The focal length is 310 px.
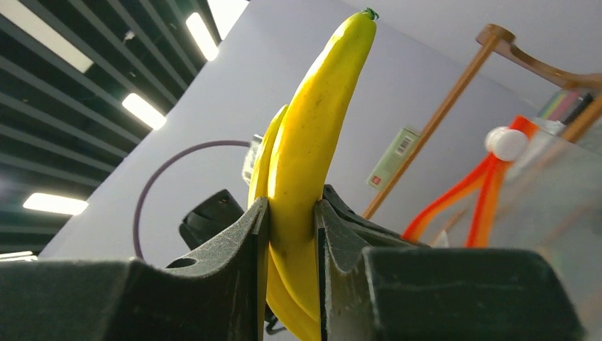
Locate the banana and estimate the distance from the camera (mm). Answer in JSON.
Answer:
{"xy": [313, 121], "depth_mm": 128}

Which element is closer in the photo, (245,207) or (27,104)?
(245,207)

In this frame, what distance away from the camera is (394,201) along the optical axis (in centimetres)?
74.0

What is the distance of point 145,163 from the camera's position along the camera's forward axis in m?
0.862

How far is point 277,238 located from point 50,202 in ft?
10.421

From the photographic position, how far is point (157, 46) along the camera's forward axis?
2.533 metres

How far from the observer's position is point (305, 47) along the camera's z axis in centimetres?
83.3

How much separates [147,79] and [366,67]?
2.433 meters

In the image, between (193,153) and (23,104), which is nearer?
(193,153)

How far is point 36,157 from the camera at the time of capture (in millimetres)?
2298

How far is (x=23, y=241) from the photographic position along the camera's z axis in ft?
8.345

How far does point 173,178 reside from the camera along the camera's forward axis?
84.9 cm

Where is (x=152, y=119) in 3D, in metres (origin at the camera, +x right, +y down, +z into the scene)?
(-1.365, -0.438, 2.725)

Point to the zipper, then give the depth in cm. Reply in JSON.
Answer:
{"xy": [485, 196], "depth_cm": 17.0}

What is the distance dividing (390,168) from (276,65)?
487 mm

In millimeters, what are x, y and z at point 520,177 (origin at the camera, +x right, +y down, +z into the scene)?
(283, 11, 404)

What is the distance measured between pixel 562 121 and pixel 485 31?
0.498 ft

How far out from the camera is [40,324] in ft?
0.098

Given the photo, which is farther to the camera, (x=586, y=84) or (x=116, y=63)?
(x=116, y=63)
